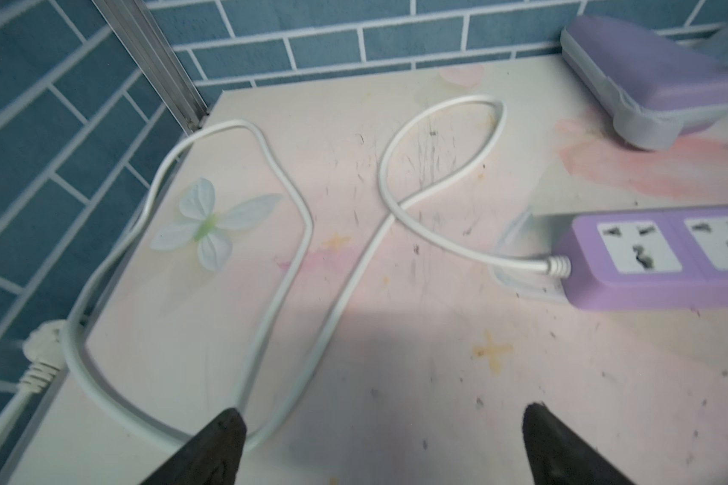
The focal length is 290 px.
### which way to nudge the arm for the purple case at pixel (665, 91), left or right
right

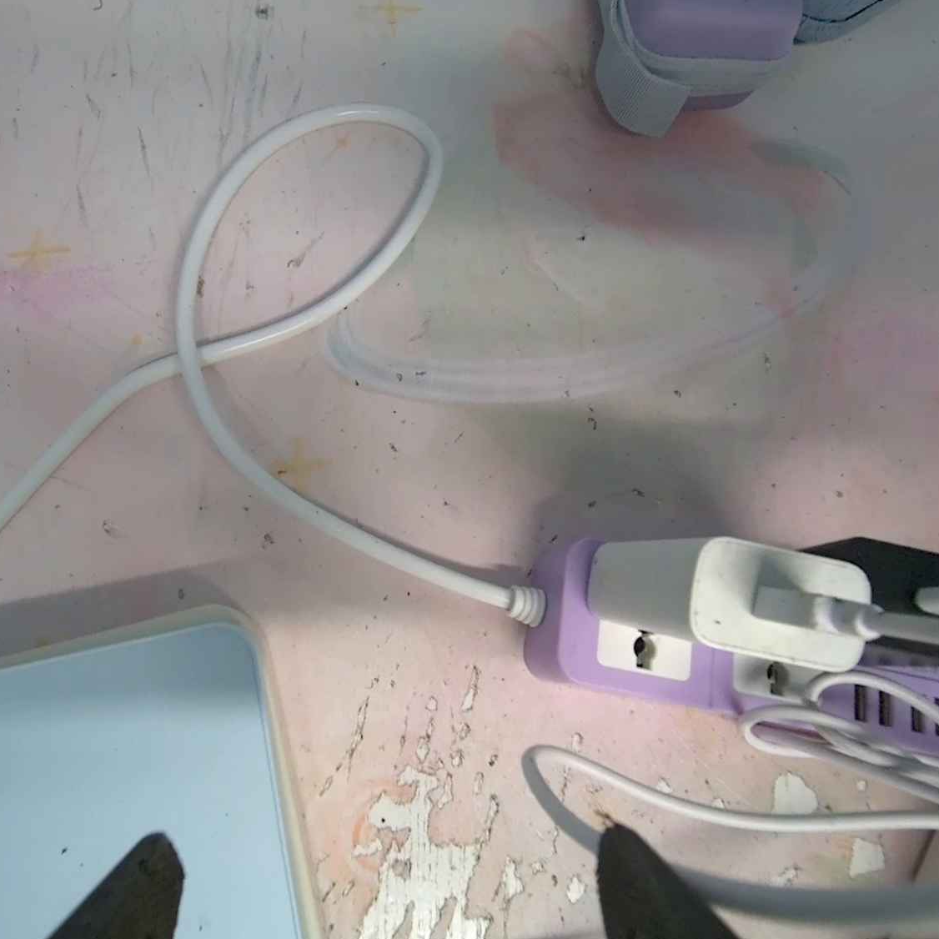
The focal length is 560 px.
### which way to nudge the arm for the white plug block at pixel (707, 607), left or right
right

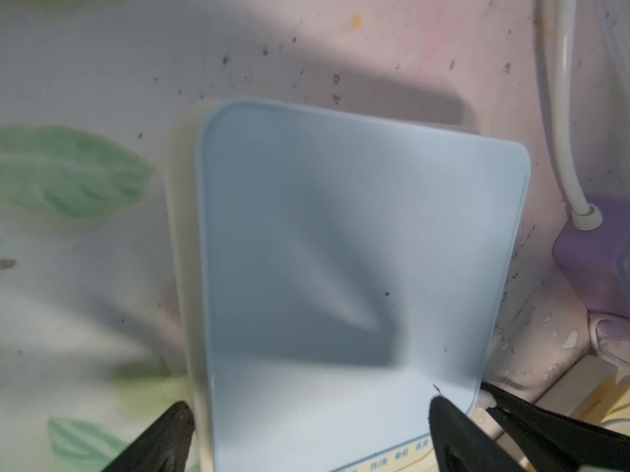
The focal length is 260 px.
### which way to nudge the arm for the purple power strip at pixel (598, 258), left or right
right

